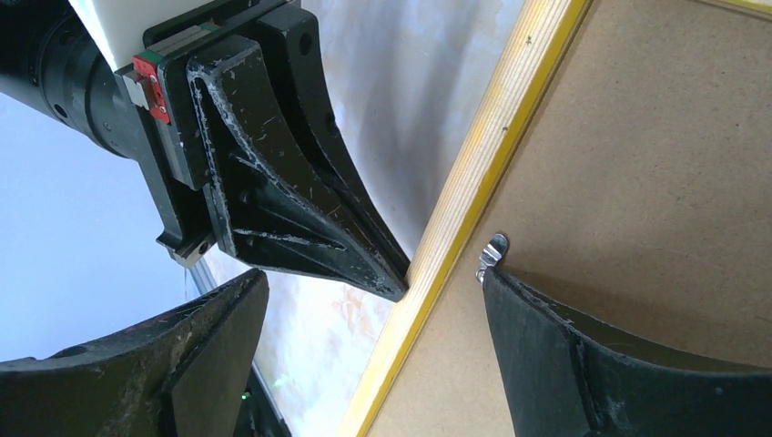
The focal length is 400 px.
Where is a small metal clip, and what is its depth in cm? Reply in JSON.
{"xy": [494, 250], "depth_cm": 14.9}
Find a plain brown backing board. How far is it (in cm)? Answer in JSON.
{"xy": [631, 205], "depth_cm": 11.7}
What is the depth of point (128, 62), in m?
0.110
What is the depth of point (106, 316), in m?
0.624
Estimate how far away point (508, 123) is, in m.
0.126
